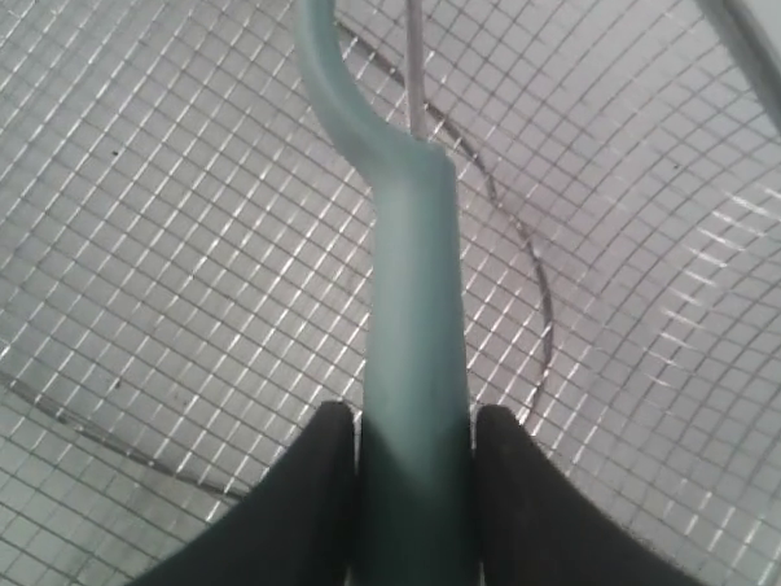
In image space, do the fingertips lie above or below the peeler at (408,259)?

Below.

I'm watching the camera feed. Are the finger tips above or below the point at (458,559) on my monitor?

Above.

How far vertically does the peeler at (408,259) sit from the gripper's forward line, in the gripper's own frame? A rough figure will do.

Up 38 mm.

